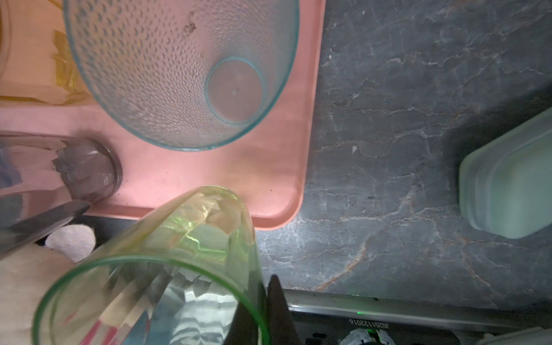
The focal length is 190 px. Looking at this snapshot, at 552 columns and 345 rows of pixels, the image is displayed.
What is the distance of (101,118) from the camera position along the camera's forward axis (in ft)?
0.60

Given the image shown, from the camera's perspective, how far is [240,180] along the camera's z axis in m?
0.19

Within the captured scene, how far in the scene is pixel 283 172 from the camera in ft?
0.62

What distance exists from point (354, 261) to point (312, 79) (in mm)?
180

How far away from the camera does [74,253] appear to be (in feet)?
0.54

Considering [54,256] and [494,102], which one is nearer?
[54,256]

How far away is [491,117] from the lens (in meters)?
0.18

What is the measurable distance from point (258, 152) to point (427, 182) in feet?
0.56

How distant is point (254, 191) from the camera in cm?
19.3

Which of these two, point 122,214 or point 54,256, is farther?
point 122,214

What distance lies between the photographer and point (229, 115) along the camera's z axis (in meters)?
0.18

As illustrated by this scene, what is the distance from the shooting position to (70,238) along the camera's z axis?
6.45 inches

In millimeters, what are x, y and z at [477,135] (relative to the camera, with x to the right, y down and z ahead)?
(201, -33, 181)

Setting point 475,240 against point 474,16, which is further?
point 475,240

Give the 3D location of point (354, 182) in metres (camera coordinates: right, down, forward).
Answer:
(0.091, 0.009, 0.193)

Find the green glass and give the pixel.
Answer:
[179,239]

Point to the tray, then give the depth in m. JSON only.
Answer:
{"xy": [269, 167], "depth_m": 0.188}

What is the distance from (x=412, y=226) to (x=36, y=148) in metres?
0.33

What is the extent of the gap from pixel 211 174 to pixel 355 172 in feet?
0.47
